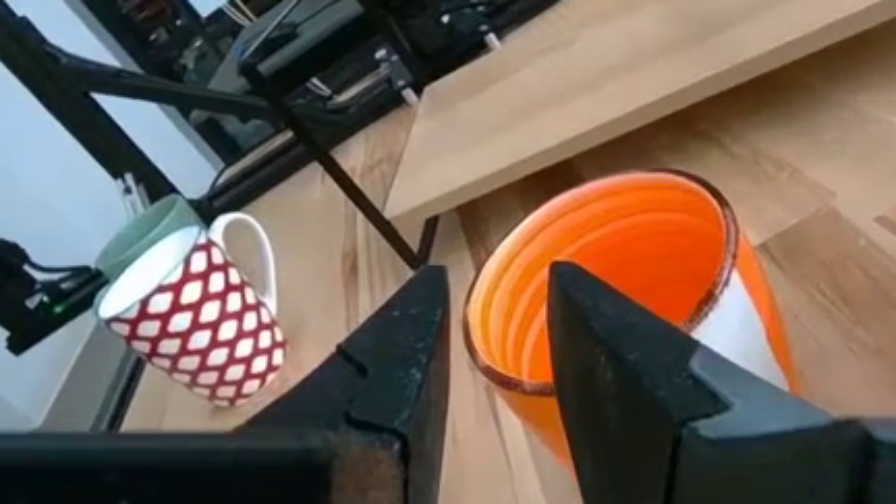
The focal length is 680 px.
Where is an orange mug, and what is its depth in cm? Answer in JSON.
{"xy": [641, 227], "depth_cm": 23.0}
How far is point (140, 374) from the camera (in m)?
0.58
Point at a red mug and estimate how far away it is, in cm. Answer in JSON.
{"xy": [181, 305], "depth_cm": 40.9}
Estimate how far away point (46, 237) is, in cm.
288.0
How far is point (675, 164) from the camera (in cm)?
39.2
